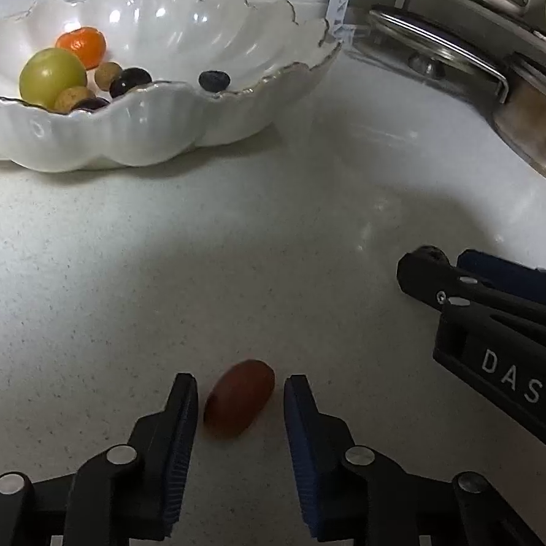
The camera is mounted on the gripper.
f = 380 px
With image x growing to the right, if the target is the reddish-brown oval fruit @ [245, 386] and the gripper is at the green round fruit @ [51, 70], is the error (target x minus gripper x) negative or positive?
positive

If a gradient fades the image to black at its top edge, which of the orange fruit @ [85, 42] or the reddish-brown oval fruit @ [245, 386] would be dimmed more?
the orange fruit

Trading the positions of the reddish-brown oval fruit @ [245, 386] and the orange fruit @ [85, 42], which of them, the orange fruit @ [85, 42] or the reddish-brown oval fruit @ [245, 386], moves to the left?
the reddish-brown oval fruit

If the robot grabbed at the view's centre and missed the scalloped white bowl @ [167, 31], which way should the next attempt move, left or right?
left

